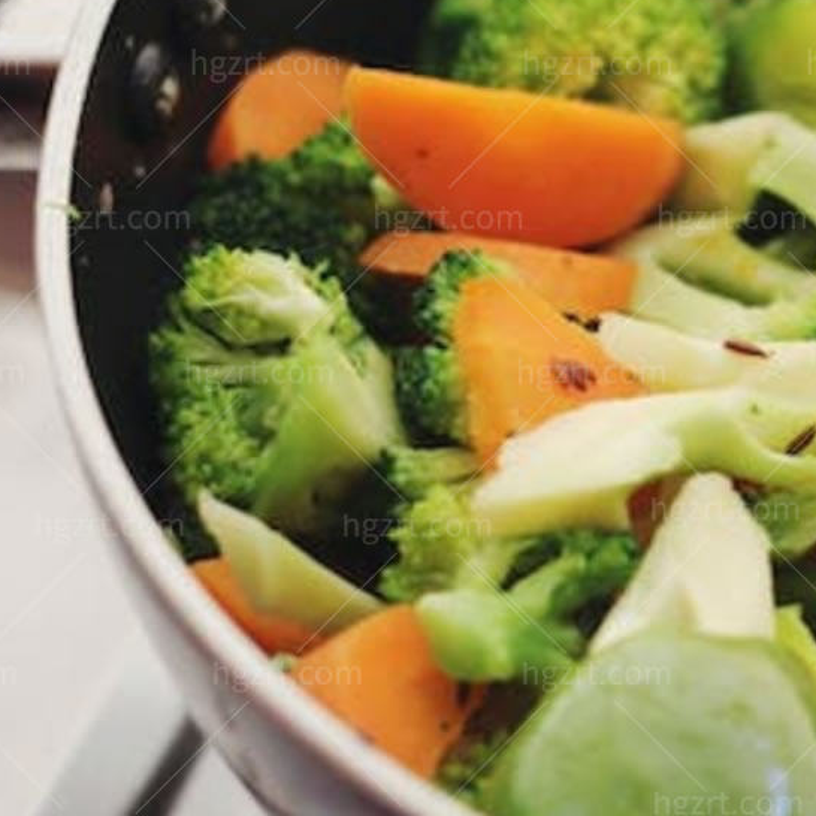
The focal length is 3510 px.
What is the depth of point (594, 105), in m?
0.464
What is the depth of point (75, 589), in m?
0.474
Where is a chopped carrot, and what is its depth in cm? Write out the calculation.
Location: (513, 157)
Edge pixels: (353, 123), (670, 187)
Apparent size = sqrt((670 - 353)^2 + (187 - 123)^2) = 323 px
True size ≈ 4.2 cm
Distance = focal length * true size / apparent size = 3510 * 4.2 / 323 = 45.6 cm
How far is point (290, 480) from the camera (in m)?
0.422
